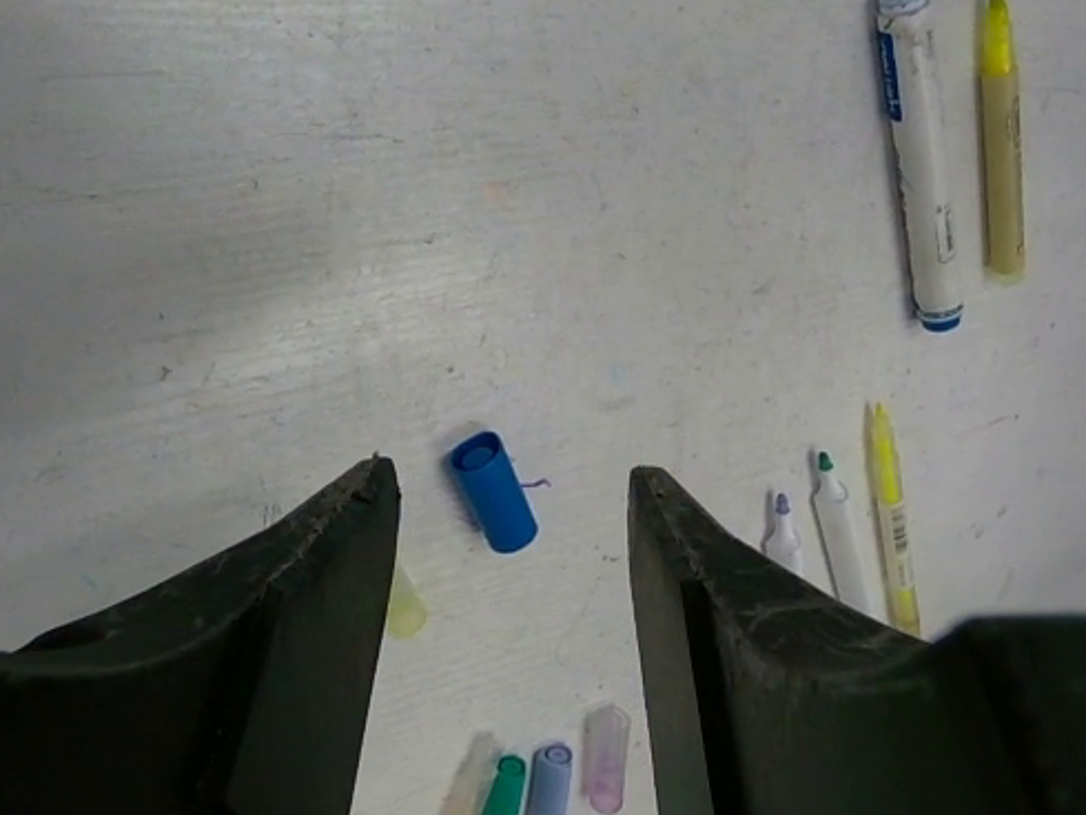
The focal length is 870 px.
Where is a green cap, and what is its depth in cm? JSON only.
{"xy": [504, 800], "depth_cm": 28.0}
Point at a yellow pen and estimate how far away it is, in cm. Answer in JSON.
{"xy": [1002, 140], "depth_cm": 29.3}
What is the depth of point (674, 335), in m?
0.26
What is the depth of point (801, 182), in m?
0.26
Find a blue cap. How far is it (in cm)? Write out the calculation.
Position in the image: (479, 461)
Opposite edges: (468, 441), (521, 548)
Size in pixels = √((521 - 468)² + (548 - 441)²) = 119 px
Physical size ≈ 3.3 cm
Distance from the camera = focal length · physical size / size in pixels = 870 · 3.3 / 119 = 24.1 cm
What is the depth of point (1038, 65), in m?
0.30
